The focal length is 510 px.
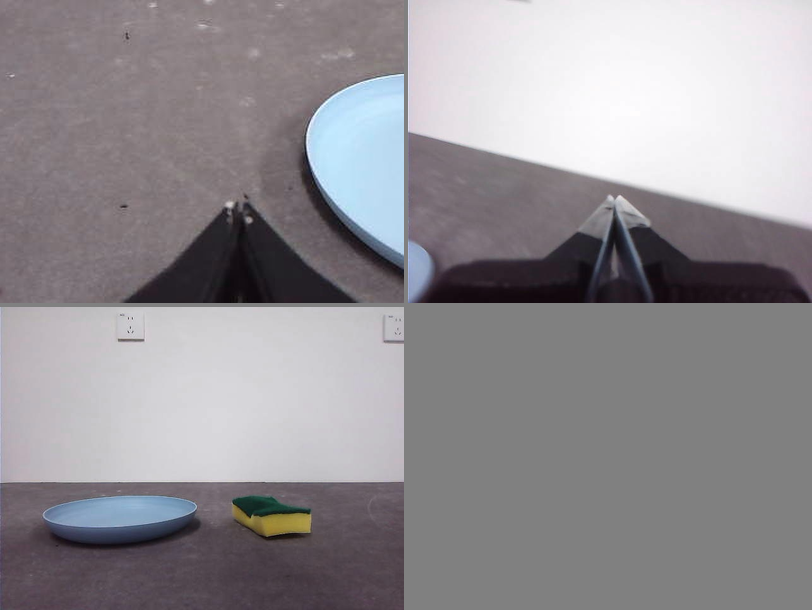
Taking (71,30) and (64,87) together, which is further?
(71,30)

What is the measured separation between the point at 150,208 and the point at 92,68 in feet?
0.621

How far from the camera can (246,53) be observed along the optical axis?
468 millimetres

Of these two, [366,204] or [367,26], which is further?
[367,26]

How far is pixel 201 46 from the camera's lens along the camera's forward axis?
48.1 centimetres

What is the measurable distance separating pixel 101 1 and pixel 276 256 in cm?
53.1

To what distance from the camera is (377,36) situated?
49.1cm

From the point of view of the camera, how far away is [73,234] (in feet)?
0.961

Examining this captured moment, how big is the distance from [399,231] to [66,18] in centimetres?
40.7

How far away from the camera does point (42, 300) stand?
0.259m

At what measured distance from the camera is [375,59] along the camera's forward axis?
0.452m

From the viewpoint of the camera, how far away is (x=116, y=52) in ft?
1.561

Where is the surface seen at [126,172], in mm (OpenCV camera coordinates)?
(-48, 13, 334)

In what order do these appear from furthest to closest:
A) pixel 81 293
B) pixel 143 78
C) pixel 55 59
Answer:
pixel 55 59 → pixel 143 78 → pixel 81 293

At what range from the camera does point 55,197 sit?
0.318m

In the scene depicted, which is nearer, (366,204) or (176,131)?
(366,204)

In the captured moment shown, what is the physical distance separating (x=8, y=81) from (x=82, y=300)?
0.242m

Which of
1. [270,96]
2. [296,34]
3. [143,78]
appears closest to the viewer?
[270,96]

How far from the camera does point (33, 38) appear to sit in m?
0.502

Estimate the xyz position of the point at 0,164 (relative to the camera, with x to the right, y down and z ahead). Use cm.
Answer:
(-13.1, 0.8, 34.5)

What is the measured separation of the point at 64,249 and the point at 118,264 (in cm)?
3.2

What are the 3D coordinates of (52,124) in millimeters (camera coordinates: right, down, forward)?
(-109, -20, 381)

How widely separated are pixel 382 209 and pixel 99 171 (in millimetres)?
177
